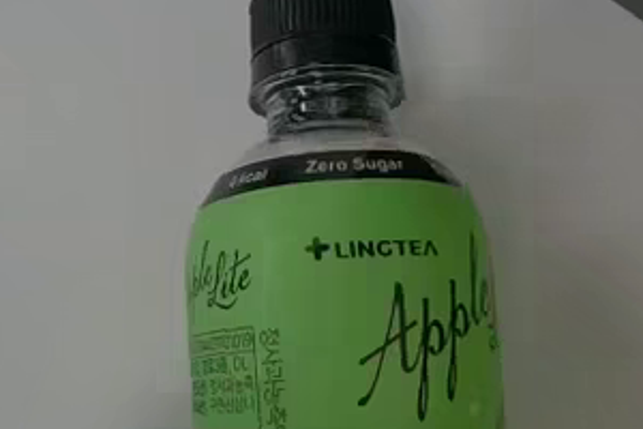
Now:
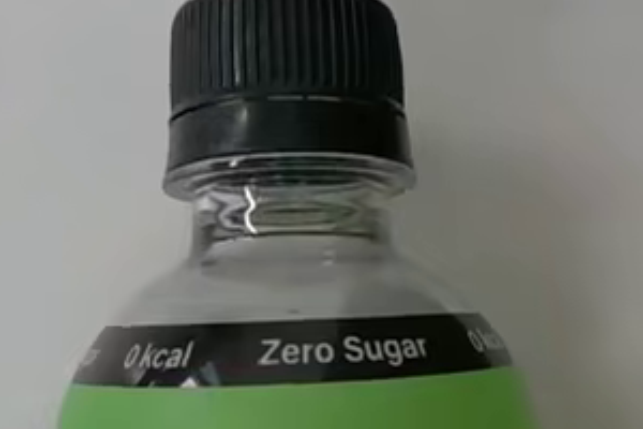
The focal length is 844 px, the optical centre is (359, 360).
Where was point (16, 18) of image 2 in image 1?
[150, 21]
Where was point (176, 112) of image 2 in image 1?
[256, 52]
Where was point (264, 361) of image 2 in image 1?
[308, 170]
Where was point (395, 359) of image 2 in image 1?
[383, 169]
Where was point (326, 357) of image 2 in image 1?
[343, 167]
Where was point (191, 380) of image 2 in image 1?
[267, 184]
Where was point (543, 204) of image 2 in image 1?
[512, 123]
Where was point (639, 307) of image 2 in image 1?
[587, 192]
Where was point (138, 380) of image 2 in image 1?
[237, 190]
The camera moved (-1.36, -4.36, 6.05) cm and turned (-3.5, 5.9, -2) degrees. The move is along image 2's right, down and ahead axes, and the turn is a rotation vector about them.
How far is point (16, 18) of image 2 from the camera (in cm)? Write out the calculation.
Match in image 1: (150, 21)
Lens distortion: small
Without the rotation = (150, 21) rotated by (3.5, -5.9, 2) degrees = (61, -62)
Disparity in y = -62 - 18 = -80 px
Pixels from centre = -62 - 360 = -422 px
Depth = (focal length · move down - pixels from centre · move ahead) / disparity = (844 · (-4.36) - (-422) · 6.05) / (-80) = (-3679.84 - (-2553.1)) / (-80) = -1126.74 / (-80) = 14.1 cm
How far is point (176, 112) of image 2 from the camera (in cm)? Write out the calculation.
Match in image 1: (256, 52)
Lens distortion: small
Without the rotation = (256, 52) rotated by (3.5, -5.9, 2) degrees = (175, -19)
Disparity in y = -19 - 112 = -131 px
Pixels from centre = -19 - 360 = -379 px
Depth = (focal length · move down - pixels from centre · move ahead) / disparity = (844 · (-4.36) - (-379) · 6.05) / (-131) = (-3679.84 - (-2292.95)) / (-131) = -1386.89 / (-131) = 10.6 cm
